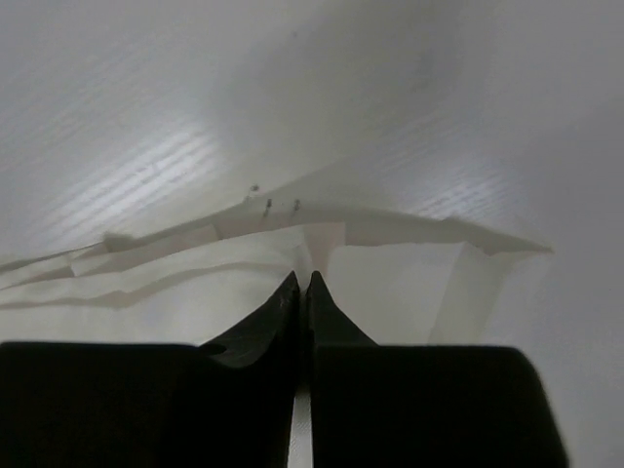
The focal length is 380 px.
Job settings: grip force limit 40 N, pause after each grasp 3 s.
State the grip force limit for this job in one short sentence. The grip force limit is 40 N.
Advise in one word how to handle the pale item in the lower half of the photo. Gently
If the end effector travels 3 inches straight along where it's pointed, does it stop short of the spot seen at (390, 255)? No.
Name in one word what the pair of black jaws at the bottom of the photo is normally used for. Gripping
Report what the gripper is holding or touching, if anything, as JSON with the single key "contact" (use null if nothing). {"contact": "thin, creased white sheet-like material"}
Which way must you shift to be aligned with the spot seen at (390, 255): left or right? Right.
